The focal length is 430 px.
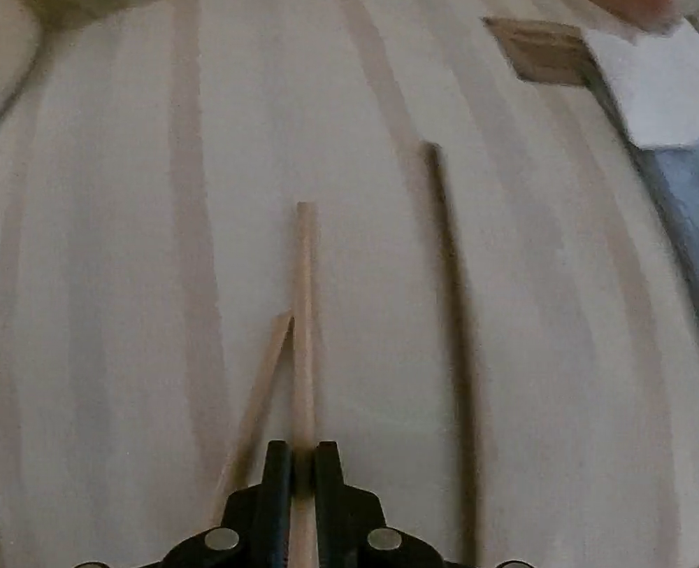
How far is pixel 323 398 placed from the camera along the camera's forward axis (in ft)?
0.410

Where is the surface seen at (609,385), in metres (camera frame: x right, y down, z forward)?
(0.090, 0.031, 0.126)

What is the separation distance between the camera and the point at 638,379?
126 mm

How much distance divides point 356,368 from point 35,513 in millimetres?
128

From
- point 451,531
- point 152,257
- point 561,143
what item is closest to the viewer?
point 451,531

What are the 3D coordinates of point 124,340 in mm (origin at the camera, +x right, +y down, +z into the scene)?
(-74, 17, 128)

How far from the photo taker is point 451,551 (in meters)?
0.110

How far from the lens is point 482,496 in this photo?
115 mm

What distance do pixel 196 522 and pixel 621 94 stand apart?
0.224 meters

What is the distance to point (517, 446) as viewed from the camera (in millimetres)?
120

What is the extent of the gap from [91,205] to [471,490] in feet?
0.549

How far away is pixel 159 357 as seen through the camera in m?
0.127

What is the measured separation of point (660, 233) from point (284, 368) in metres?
0.158

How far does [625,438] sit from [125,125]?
22.4 cm

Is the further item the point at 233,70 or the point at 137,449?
the point at 233,70

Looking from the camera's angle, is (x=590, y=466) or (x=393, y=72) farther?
(x=393, y=72)

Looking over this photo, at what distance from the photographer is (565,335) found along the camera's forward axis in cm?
13.2

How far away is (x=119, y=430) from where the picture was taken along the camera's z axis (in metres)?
0.119

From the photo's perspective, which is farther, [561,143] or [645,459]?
[561,143]

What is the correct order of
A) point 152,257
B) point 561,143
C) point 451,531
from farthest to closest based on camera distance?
point 561,143 → point 152,257 → point 451,531

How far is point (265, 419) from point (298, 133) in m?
0.101

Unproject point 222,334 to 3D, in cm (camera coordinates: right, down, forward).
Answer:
(-4.0, 1.5, 13.0)

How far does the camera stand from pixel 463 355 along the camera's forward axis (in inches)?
5.11
